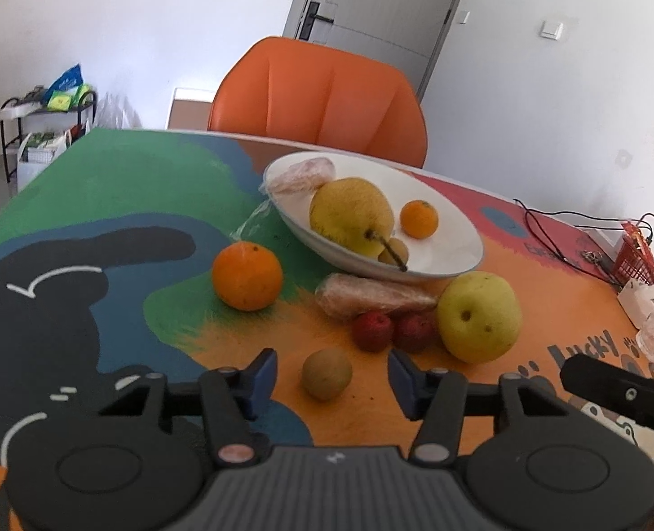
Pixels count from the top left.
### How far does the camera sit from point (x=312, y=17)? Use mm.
Its depth is about 1393 mm.

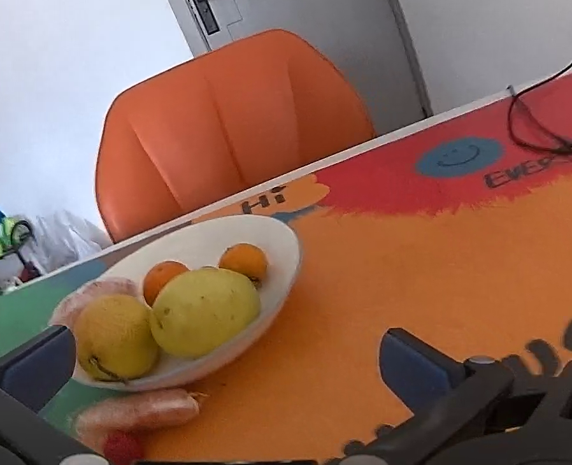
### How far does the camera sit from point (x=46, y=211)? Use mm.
Its depth is about 1941 mm.

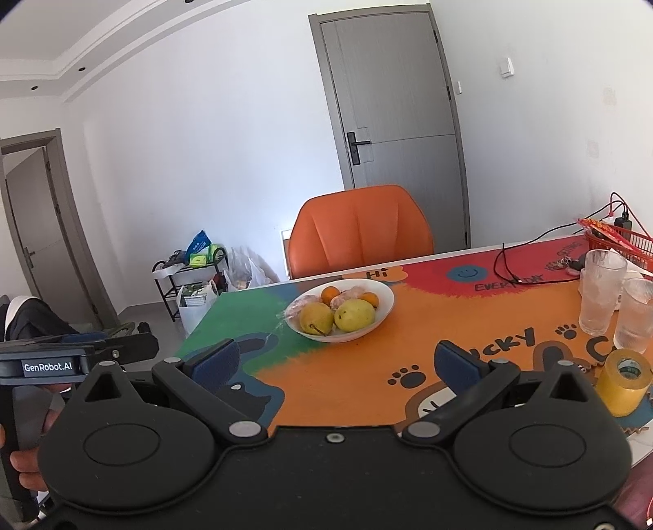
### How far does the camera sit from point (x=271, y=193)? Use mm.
Its depth is about 2099 mm.

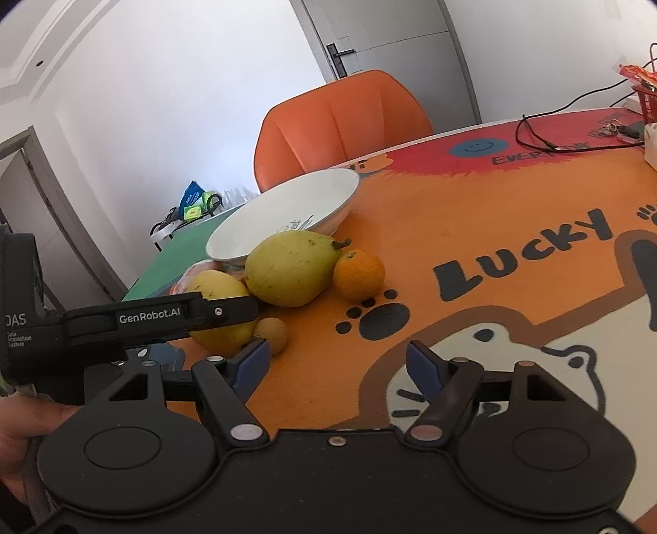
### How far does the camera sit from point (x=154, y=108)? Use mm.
Its depth is about 1655 mm.

